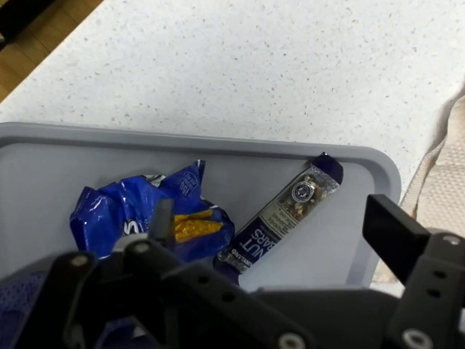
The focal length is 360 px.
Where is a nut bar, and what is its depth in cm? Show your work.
Location: (277, 218)
Edges: (228, 263), (338, 163)
Size in the image = sqrt((338 - 228)^2 + (263 - 163)^2) = 149 px
Physical size: about 14.2 cm
Depth = focal length * physical size / size in the image = 360 * 14.2 / 149 = 34.3 cm
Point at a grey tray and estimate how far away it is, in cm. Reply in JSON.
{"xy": [25, 189], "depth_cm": 31.0}
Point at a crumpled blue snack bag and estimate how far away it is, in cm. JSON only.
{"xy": [108, 213], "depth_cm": 28.2}
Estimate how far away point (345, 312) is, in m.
0.089
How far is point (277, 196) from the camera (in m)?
0.348
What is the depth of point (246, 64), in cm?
30.3
